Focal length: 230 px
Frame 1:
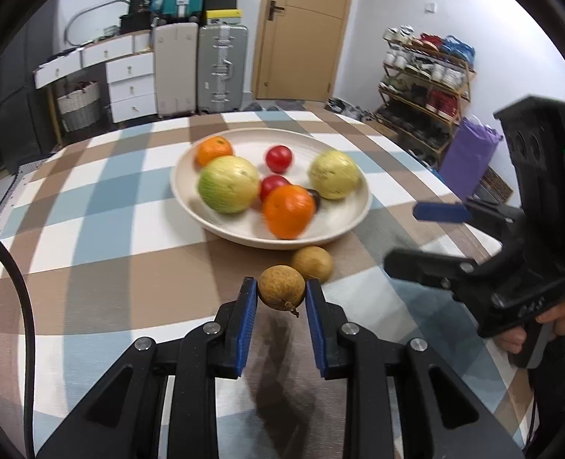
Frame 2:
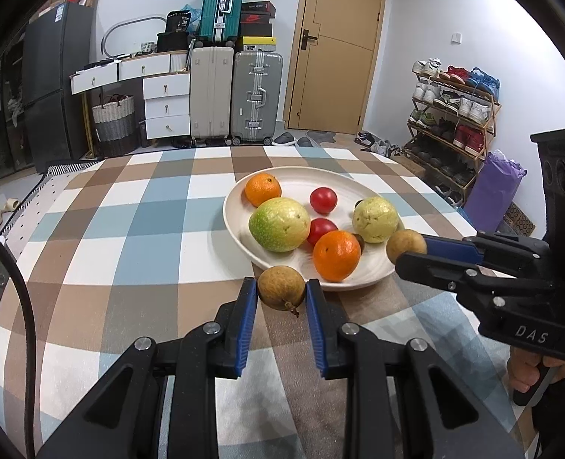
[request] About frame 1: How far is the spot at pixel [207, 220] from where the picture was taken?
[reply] 18.4 centimetres
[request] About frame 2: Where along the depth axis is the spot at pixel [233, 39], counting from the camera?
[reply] 128.1 centimetres
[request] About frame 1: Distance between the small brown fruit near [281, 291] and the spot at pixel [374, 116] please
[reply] 217.3 centimetres
